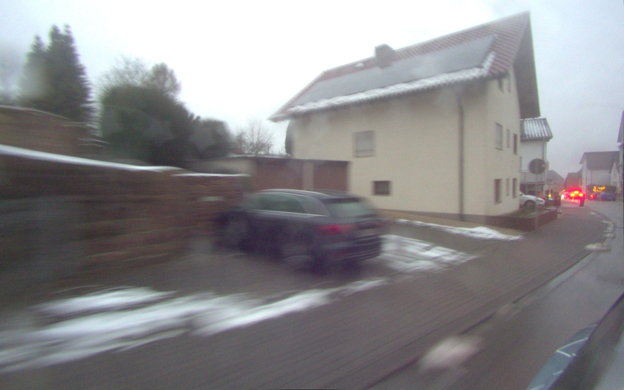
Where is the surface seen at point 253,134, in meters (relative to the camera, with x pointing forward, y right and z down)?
(68.77, -11.59, -11.65)

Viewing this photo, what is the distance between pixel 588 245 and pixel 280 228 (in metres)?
9.11

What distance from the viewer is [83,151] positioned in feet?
26.7

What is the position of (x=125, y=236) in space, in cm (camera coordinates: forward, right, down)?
(551, -311, 75)

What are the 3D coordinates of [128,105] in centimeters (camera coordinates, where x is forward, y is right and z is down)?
(904, -503, -230)

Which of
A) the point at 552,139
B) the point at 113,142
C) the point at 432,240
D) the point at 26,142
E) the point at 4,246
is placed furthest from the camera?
the point at 552,139

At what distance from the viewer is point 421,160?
15.2 metres

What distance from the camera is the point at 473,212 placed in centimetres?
1379

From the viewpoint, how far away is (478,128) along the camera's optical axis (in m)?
13.5

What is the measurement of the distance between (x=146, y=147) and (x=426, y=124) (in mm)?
11784

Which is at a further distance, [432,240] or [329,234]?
[432,240]

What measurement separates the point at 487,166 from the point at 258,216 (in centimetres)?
1090

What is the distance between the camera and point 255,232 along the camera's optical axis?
6.64m

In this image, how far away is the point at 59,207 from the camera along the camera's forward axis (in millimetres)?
4660

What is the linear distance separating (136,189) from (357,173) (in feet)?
42.9

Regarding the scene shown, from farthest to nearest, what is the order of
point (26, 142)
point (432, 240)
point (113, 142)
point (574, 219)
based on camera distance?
point (574, 219), point (432, 240), point (113, 142), point (26, 142)

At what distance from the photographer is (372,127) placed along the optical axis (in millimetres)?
16786

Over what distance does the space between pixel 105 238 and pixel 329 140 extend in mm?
14547

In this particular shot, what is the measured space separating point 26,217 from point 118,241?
1.30 metres

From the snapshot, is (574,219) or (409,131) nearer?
(409,131)

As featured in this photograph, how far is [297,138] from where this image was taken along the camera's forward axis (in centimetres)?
2025

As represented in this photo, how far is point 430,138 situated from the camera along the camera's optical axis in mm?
14847

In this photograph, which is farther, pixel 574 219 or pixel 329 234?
pixel 574 219
